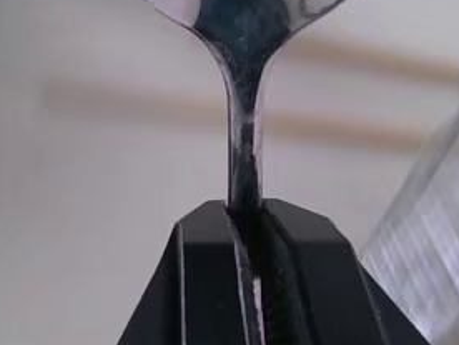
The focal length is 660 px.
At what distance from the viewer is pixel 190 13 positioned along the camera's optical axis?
10.3 cm

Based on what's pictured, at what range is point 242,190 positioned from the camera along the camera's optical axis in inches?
4.06

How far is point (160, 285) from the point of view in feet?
0.241

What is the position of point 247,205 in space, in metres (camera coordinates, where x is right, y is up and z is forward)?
(0.002, -0.005, 0.101)

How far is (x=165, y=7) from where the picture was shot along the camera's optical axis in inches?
4.09

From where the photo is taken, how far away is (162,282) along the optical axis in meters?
0.074

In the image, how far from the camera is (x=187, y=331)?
6.5 centimetres

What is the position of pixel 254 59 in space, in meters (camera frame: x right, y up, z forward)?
(0.004, 0.018, 0.105)

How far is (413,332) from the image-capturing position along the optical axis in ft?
0.226

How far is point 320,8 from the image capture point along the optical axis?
4.15 inches

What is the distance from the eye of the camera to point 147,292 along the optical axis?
0.072 meters
